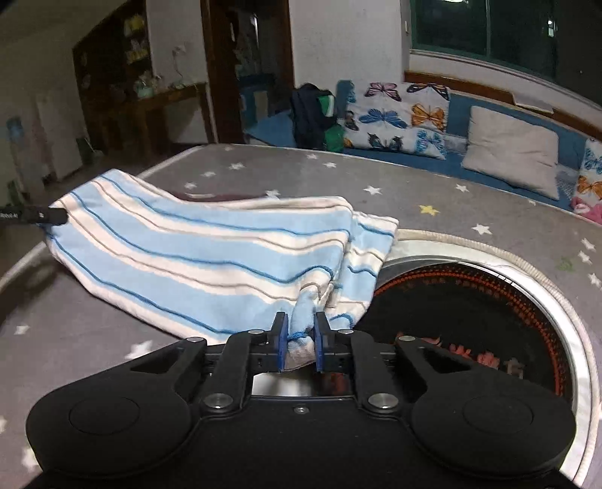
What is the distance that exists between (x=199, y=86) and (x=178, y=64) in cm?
46.9

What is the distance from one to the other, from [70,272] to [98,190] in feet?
0.389

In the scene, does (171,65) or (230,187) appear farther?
(171,65)

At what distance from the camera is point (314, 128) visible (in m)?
1.273

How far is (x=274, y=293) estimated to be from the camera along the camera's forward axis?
7.20 inches

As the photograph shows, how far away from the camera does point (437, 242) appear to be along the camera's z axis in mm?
281

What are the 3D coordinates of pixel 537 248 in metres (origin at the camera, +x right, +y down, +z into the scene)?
(0.287, -0.004, 0.254)

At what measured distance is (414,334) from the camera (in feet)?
0.644

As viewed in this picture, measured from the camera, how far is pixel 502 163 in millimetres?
1180

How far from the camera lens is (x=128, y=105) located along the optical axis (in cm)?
172.3

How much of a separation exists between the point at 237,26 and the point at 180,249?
12.452 ft

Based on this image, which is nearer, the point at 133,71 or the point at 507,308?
the point at 507,308

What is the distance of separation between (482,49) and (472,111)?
3.516 ft

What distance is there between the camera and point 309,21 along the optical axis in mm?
1516

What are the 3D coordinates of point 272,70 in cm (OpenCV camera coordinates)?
(-44.6, -271.7, 356.1)

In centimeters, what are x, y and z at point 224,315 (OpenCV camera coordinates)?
(-5.0, 4.1, 17.5)

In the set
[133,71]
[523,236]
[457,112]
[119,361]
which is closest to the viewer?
[119,361]

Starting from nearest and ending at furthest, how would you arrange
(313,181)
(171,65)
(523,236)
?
(523,236), (313,181), (171,65)

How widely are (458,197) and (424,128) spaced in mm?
1307

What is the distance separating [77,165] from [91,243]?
476.0 centimetres

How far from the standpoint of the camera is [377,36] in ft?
4.643

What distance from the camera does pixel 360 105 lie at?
4.858 ft

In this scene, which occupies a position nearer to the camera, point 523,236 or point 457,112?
point 523,236
